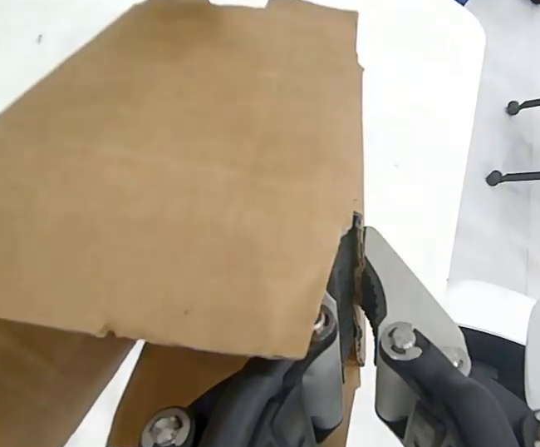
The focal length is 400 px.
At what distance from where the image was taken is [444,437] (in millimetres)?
68

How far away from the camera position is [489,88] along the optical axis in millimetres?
1625

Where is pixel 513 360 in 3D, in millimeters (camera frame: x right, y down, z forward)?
(511, 292, 752)

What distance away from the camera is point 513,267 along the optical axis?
4.179ft

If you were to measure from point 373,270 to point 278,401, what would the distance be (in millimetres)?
44

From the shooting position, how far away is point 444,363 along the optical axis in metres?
0.076

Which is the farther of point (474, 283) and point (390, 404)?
point (474, 283)

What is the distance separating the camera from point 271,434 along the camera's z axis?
74 mm

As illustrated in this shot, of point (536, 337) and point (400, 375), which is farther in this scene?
point (536, 337)

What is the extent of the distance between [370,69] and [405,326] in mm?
468

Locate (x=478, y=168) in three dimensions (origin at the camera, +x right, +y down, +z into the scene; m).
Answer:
(0.792, -0.215, 1.412)

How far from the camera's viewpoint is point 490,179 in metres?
1.381

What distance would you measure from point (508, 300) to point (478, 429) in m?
0.906

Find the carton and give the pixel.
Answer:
(154, 176)

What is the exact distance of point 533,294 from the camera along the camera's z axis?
4.107ft

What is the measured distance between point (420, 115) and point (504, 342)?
56.0cm

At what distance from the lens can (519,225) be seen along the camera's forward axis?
135.8cm

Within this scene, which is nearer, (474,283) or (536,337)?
(536,337)
